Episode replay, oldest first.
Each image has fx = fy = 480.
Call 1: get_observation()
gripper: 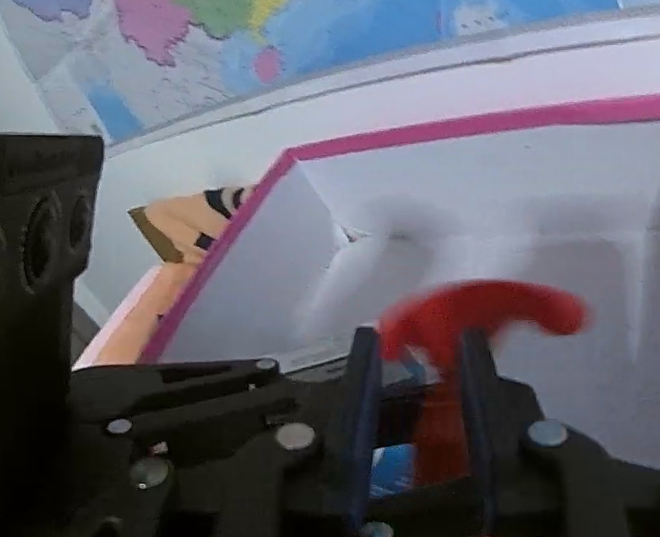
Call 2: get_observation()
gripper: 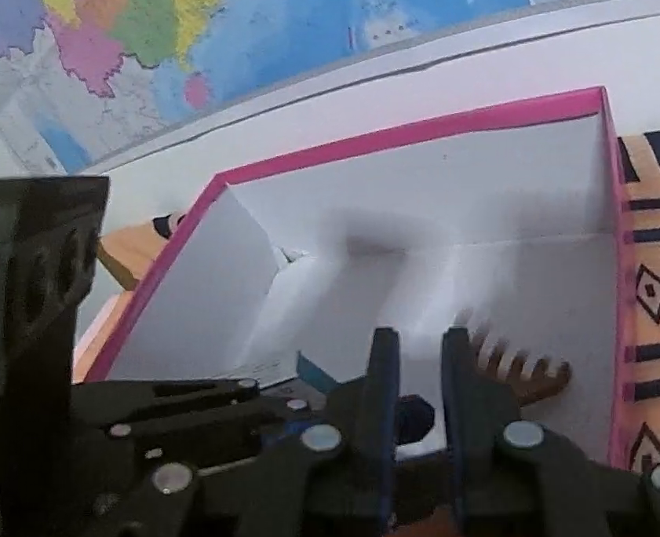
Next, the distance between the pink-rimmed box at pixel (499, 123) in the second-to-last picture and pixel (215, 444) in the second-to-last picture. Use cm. That's roughly 23.2 centimetres.
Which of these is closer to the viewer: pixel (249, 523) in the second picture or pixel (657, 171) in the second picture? Pixel (249, 523) in the second picture.
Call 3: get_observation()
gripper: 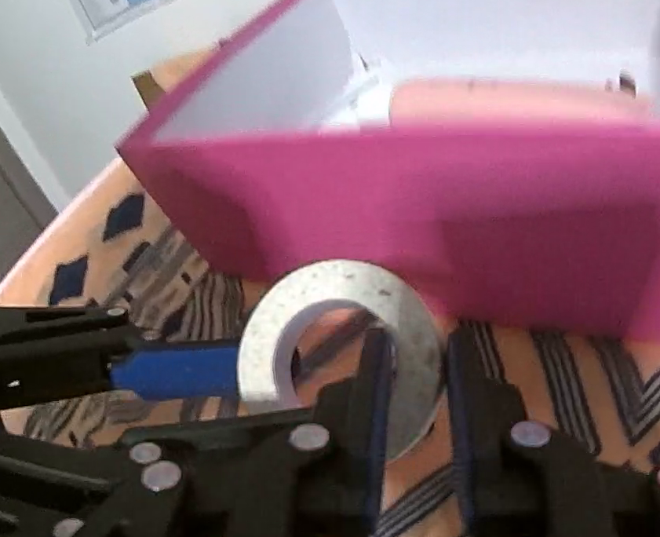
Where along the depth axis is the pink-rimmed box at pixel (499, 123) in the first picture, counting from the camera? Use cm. 26.4 centimetres or so.
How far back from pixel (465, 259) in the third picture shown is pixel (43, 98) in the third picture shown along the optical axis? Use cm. Around 80.5 centimetres deeper.
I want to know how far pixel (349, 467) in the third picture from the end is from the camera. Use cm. I'd say 8.1 centimetres.
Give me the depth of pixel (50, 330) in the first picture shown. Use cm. About 9.8 centimetres from the camera.
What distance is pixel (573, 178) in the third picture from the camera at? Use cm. Its depth is about 11.9 centimetres.
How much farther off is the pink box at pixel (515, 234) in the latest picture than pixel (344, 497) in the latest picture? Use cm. The pink box at pixel (515, 234) in the latest picture is 7.5 centimetres farther back.
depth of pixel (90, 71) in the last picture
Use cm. 76.6 centimetres or so.
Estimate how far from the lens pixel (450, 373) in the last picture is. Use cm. 10.3 centimetres, roughly.
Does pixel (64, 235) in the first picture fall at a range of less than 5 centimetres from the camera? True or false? False.
